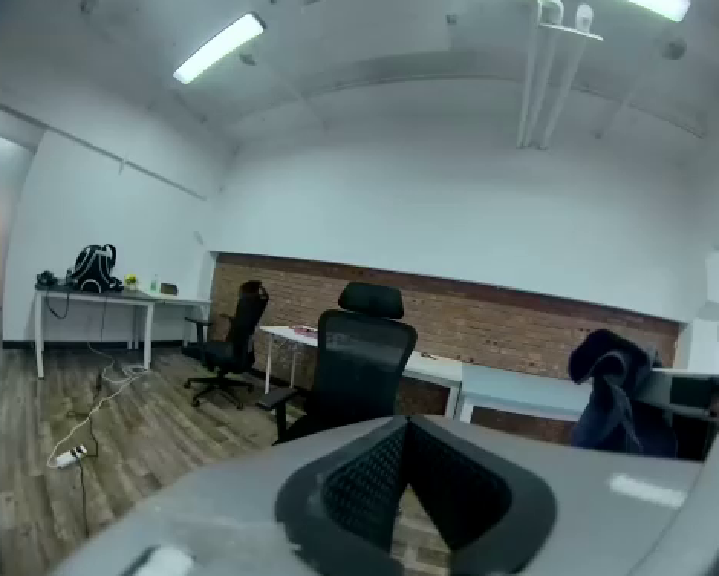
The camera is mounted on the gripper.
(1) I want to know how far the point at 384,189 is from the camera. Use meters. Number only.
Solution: 2.01
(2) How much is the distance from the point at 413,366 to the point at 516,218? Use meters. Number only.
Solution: 1.39
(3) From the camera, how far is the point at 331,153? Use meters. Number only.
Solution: 2.32
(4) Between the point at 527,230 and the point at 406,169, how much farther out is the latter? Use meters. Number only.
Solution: 0.48
